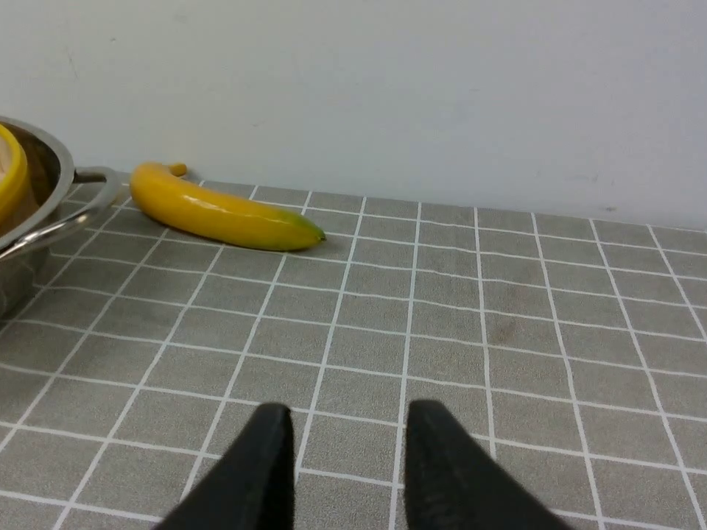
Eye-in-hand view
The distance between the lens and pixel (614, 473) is 317 mm.
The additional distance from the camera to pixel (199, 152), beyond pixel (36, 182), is 145 mm.
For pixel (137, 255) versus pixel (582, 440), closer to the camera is pixel (582, 440).
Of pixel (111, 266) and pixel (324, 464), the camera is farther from pixel (111, 266).
